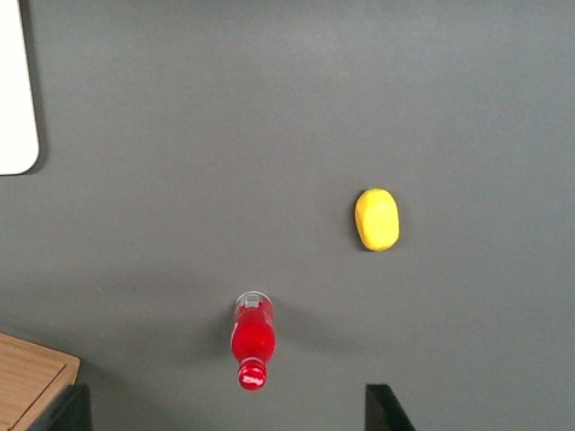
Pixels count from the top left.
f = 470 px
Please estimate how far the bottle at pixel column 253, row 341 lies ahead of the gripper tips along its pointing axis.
approximately 33.9cm
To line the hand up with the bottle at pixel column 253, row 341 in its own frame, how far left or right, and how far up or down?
right: 0.9cm, then down: 10.8cm
